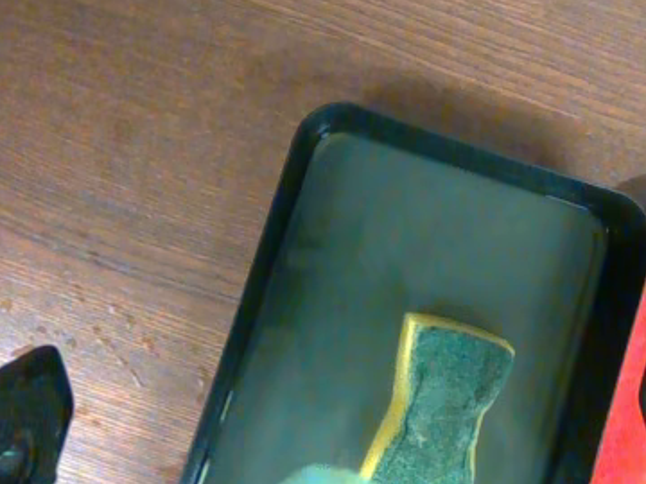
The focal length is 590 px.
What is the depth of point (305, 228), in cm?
32.2
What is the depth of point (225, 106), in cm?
33.4
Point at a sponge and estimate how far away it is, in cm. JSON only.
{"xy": [453, 366], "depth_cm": 29.2}
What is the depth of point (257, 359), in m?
0.31
